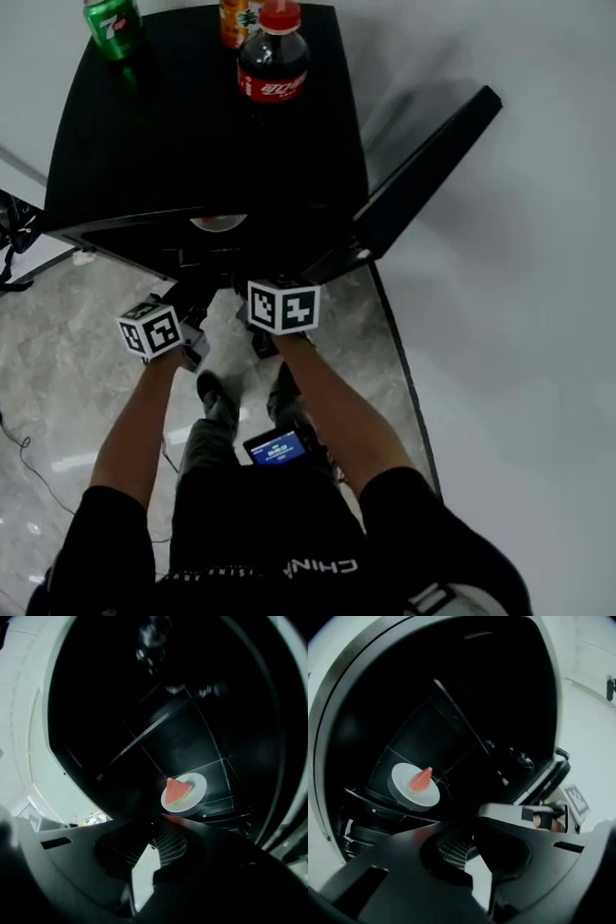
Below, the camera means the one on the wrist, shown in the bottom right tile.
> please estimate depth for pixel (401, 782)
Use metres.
0.217 metres
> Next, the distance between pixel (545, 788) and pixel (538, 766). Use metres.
0.071 metres
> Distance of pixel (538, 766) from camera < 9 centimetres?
no
